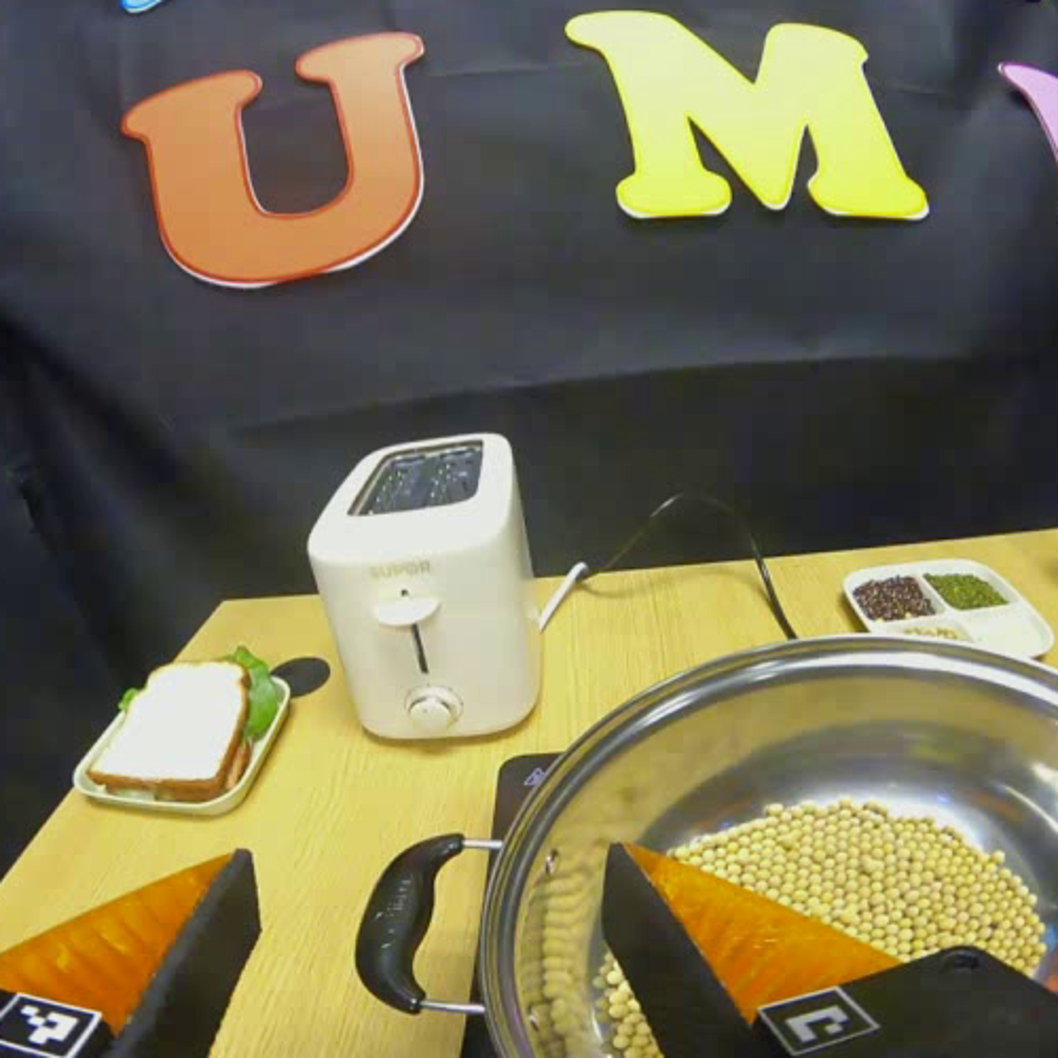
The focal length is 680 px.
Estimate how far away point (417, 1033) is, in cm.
23.5
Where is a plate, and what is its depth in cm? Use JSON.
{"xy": [193, 809], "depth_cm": 37.5}
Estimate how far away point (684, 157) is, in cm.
48.6
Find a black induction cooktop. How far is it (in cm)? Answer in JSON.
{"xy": [513, 777], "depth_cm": 33.0}
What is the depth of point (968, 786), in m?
0.23
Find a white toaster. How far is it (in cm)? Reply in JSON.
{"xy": [424, 582], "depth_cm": 36.8}
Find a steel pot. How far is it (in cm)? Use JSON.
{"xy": [957, 724], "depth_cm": 23.5}
